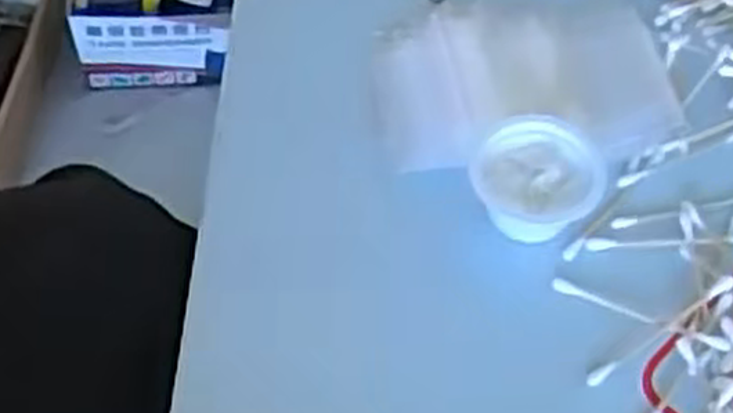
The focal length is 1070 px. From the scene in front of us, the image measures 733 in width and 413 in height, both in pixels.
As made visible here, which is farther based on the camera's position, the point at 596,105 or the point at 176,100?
the point at 176,100

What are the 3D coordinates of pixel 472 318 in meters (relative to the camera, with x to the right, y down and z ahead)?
(0.042, 0.044, 0.419)

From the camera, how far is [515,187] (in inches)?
17.06

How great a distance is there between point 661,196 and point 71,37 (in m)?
0.711

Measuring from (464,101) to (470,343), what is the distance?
0.366 feet

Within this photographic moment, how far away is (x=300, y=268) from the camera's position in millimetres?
433

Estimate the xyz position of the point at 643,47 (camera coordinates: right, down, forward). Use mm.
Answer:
(129, -74, 488)

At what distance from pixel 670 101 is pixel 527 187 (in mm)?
83

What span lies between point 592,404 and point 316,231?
0.429 ft

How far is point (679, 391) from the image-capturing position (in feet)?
1.308

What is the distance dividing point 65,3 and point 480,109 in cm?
64.9

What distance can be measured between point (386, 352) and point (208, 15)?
2.094ft

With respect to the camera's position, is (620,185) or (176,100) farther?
(176,100)

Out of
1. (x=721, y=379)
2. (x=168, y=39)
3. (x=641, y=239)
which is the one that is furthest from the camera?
(x=168, y=39)

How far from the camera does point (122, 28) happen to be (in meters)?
1.002

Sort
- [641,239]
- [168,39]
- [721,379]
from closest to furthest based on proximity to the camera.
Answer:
1. [721,379]
2. [641,239]
3. [168,39]

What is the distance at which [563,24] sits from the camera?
49.9 centimetres

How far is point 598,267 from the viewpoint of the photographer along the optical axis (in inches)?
16.95

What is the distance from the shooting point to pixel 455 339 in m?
0.416

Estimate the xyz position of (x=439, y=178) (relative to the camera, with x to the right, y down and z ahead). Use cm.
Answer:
(3.0, -1.2, 44.7)

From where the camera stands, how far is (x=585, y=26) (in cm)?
49.7

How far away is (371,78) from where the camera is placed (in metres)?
0.481
